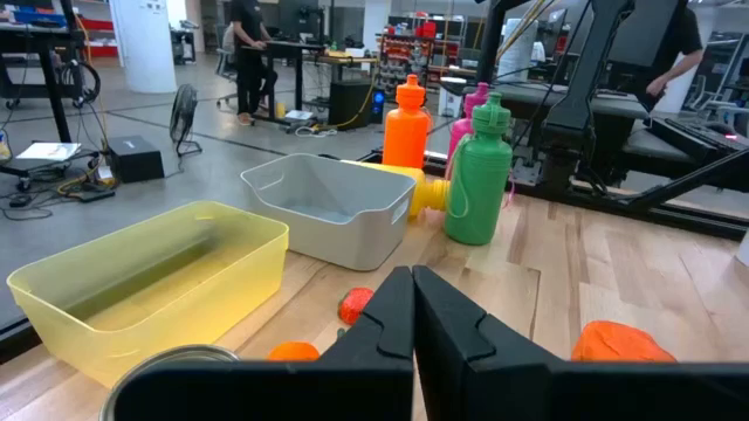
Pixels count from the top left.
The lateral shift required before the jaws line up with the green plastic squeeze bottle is 5 inches right.
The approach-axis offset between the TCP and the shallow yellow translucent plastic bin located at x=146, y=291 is 9 inches.
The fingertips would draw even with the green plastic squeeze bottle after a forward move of 14 inches.
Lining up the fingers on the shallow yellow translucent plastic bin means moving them 9 inches left and 5 inches down.
